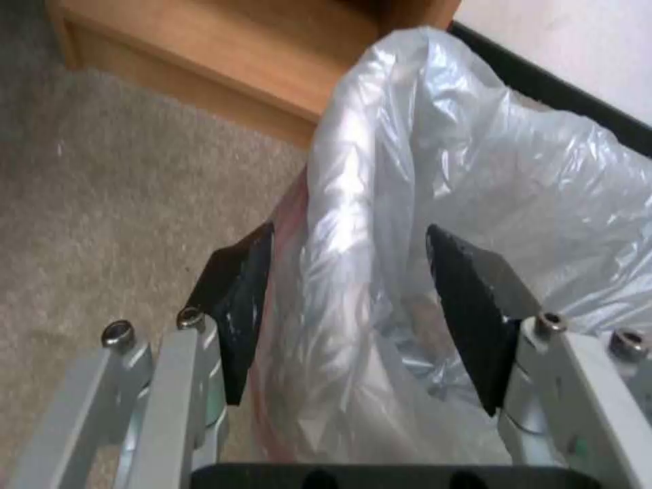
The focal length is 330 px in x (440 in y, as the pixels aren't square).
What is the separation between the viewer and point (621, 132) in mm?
730

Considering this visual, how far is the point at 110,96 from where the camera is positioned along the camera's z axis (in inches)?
15.98

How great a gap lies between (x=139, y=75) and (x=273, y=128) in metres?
0.171

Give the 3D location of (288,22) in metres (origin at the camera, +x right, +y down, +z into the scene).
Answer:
(-0.049, -0.230, 0.454)

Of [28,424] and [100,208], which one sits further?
[100,208]

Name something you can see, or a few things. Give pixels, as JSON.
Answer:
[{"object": "bag", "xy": [407, 177]}]

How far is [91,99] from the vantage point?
39.7cm

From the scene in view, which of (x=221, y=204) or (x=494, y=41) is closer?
(x=221, y=204)

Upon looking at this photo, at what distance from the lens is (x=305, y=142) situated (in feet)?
1.519

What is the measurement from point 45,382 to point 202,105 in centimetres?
28.6

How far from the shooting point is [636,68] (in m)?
0.636

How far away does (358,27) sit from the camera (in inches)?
19.70

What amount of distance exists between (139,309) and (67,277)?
0.235 ft

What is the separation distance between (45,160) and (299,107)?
28.4cm

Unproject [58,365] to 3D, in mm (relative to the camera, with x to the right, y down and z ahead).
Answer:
(-242, 82, 298)

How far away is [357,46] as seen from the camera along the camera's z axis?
485 millimetres

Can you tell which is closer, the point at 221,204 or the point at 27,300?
the point at 27,300

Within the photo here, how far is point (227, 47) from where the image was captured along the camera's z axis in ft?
1.328
